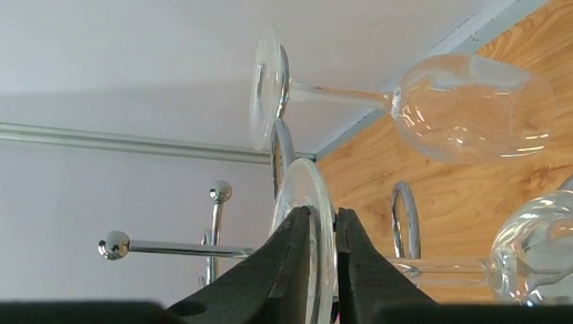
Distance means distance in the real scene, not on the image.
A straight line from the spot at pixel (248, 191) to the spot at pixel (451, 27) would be 71.7 centimeters long.
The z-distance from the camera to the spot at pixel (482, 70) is 28.5 centimeters.
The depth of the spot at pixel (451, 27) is 49.8 centimeters.
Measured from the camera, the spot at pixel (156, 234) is 106.9 centimeters away.
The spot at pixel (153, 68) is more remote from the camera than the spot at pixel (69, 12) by 13.5 centimeters.
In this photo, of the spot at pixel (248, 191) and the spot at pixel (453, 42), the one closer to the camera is the spot at pixel (453, 42).
